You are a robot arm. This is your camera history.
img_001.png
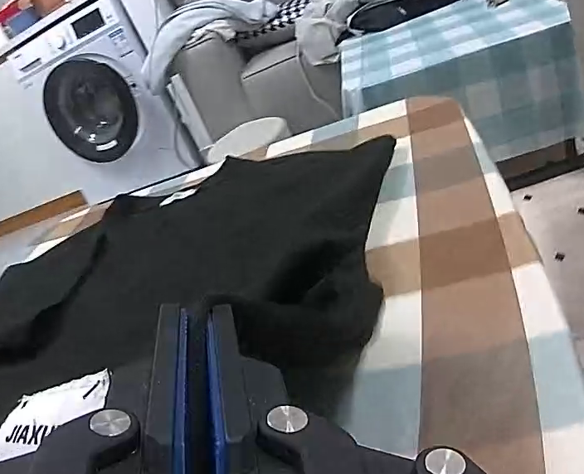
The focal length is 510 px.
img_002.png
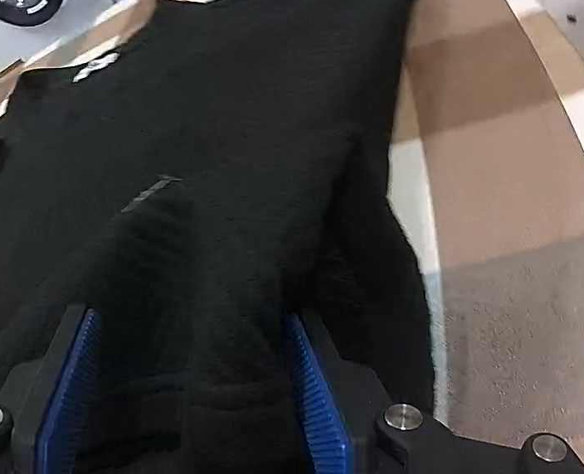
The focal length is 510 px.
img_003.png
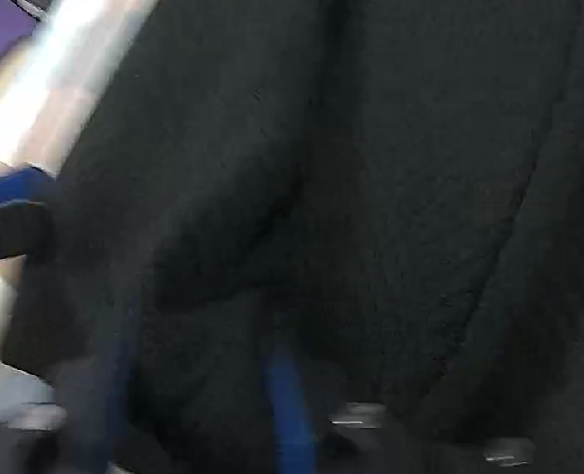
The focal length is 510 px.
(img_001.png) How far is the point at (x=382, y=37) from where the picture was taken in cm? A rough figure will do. 157 centimeters
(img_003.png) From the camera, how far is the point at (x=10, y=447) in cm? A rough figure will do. 6 centimeters
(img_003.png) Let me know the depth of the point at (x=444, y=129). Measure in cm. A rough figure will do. 12 centimeters
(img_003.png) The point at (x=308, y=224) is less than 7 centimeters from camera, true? no
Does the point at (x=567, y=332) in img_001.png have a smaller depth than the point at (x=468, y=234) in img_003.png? no
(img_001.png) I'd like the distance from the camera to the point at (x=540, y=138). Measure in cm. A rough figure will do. 114 centimeters
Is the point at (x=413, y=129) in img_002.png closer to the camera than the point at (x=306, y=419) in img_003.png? no
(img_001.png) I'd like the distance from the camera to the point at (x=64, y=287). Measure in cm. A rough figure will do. 55 centimeters
